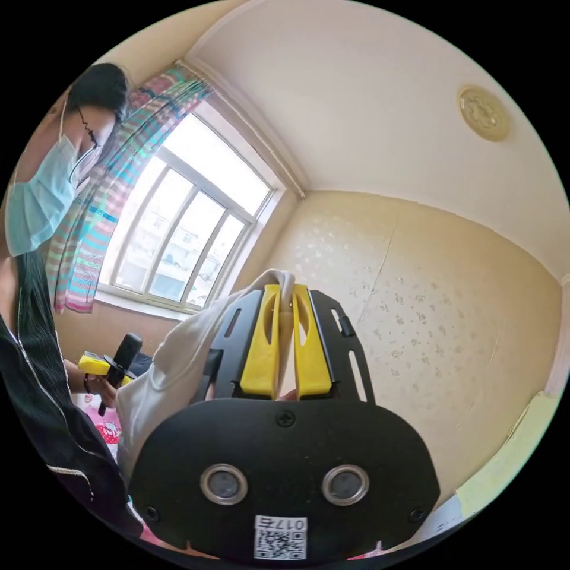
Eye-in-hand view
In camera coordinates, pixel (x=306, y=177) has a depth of 2.07 meters.
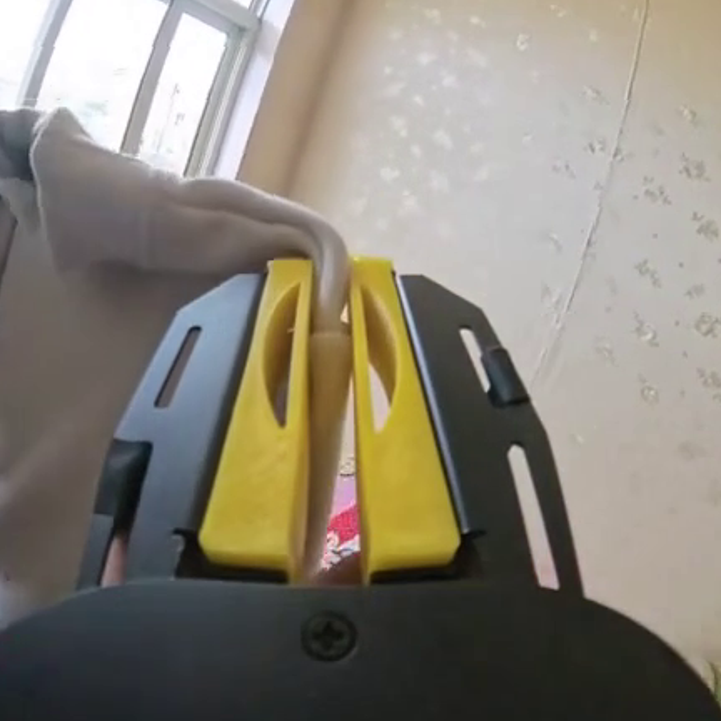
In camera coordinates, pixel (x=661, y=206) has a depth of 1.26 meters.
